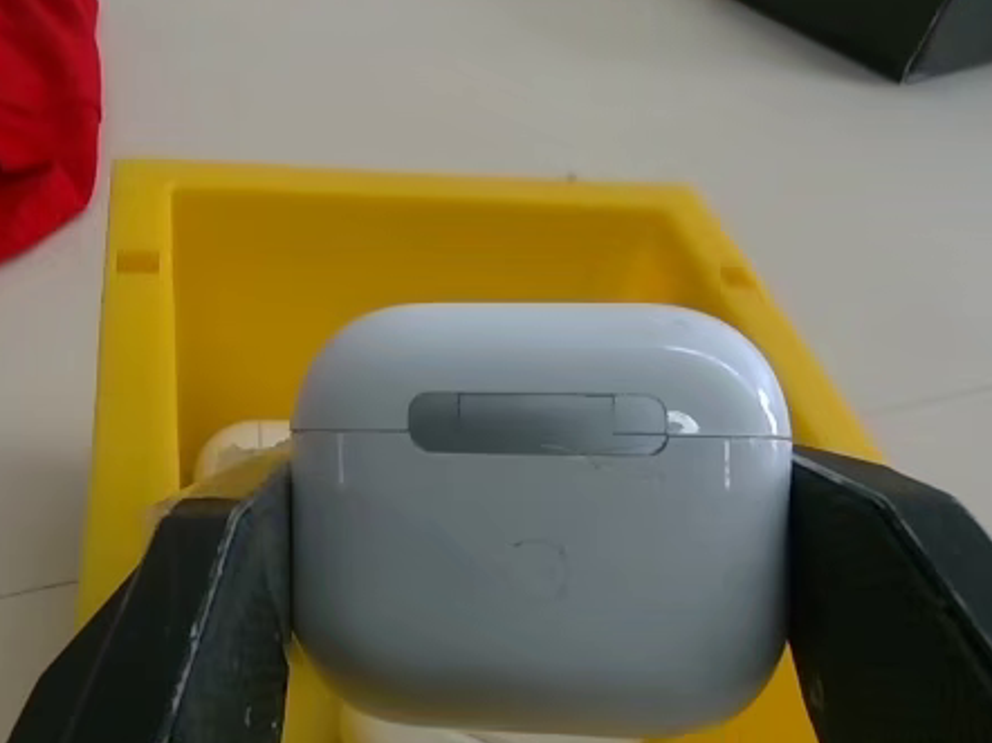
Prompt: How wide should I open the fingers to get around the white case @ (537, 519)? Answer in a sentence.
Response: That'd be about 49 mm.

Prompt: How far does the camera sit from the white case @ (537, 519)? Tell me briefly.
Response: Maybe 85 mm.

